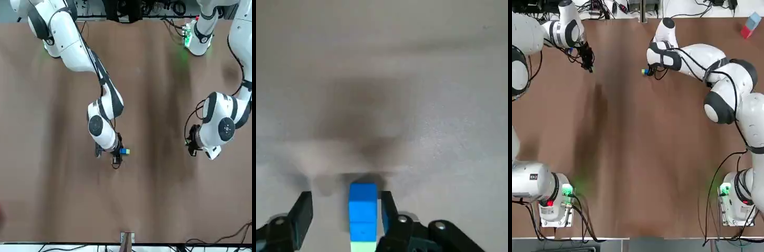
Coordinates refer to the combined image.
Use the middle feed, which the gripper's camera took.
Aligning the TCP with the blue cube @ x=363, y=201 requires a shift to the right.
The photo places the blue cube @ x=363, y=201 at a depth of 5 in.
